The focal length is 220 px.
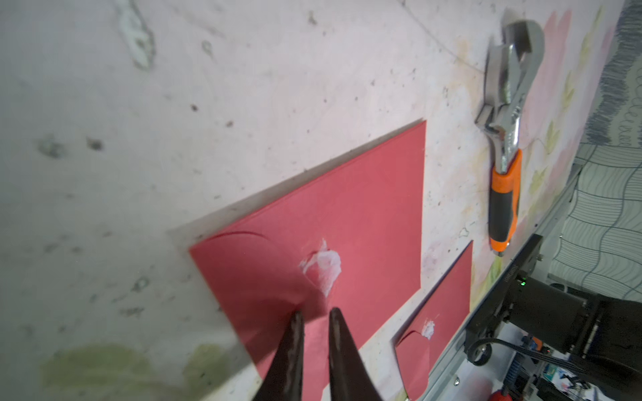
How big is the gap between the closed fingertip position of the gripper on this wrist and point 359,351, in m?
0.062

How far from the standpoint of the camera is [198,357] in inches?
2.97

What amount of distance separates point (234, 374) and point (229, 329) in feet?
0.070

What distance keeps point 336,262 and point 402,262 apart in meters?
0.056

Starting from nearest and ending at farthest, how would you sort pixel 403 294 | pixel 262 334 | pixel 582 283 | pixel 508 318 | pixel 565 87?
pixel 262 334
pixel 403 294
pixel 565 87
pixel 508 318
pixel 582 283

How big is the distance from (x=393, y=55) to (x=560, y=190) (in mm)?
476

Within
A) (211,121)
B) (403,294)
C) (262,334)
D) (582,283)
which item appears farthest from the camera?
(582,283)

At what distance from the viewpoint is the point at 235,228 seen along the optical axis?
0.227ft

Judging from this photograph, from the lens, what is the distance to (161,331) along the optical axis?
0.217ft

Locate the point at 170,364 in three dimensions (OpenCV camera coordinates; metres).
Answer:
(-0.046, 0.050, 0.070)

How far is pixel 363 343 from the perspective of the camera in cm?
13.3

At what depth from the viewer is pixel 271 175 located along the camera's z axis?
73mm

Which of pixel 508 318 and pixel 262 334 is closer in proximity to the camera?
pixel 262 334

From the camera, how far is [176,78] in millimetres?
52

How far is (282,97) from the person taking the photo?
0.222 ft

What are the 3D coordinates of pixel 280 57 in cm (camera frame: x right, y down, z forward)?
(-1.0, -3.7, 6.4)

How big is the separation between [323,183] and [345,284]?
5.1 cm

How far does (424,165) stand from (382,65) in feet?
0.184

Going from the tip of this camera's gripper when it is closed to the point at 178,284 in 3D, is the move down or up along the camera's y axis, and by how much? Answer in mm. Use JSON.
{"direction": "up", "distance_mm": 26}

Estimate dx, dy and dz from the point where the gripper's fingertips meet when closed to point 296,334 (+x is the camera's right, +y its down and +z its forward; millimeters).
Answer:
(-7, -5, -17)

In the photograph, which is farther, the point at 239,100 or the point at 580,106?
the point at 580,106

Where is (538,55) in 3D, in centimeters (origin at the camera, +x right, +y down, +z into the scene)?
(13.2, -7.7, 13.3)

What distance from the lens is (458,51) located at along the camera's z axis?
111mm

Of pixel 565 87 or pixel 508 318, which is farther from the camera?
pixel 508 318

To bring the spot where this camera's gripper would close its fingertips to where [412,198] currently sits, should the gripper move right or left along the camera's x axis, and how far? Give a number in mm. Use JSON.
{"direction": "right", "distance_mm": 51}

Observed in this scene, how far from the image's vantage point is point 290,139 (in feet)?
0.239
